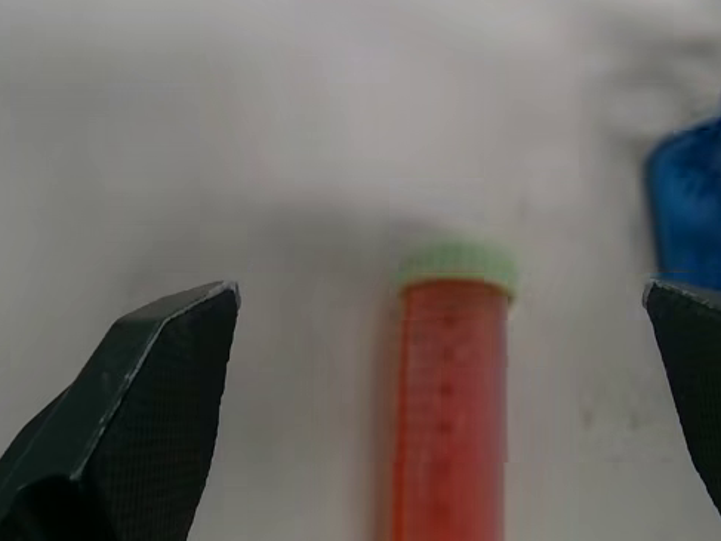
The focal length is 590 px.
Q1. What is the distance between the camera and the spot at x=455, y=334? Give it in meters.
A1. 0.151m

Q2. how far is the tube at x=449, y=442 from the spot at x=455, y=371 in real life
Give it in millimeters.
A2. 18mm

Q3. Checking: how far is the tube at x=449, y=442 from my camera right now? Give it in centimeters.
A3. 14.4cm

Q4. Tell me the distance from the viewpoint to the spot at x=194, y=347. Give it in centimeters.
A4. 8.3cm

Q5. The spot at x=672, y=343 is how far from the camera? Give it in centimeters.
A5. 9.0cm

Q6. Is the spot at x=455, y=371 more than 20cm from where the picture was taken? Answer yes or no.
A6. no

